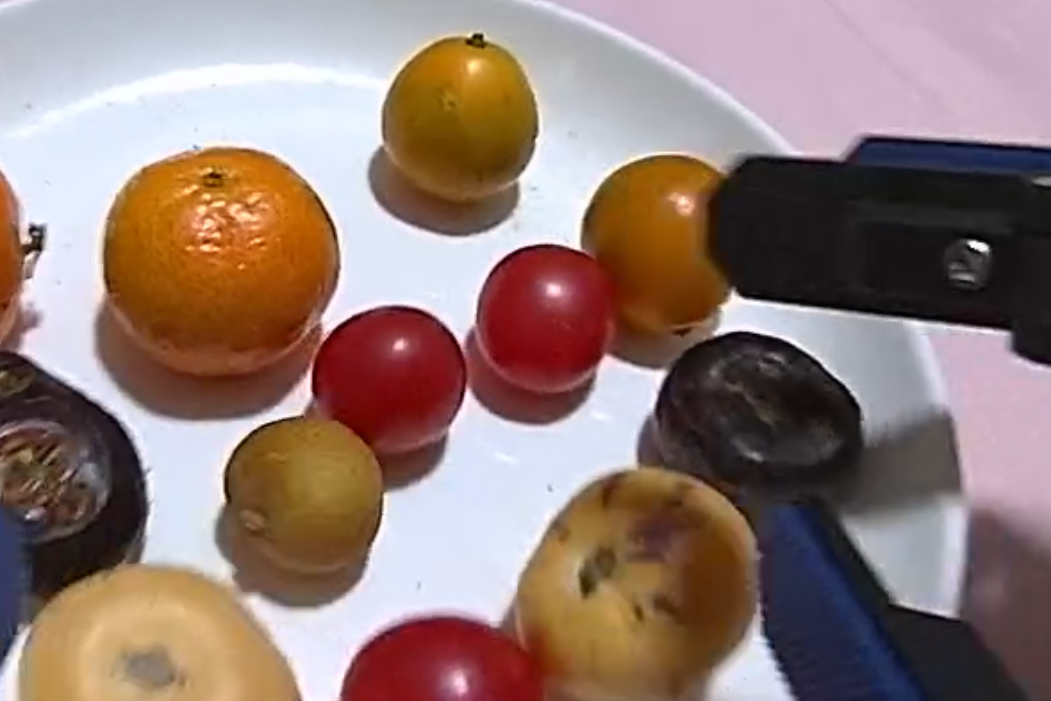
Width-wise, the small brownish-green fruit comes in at 2.7 cm.
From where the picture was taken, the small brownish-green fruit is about 18.1 cm away.
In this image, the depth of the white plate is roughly 28.8 cm.
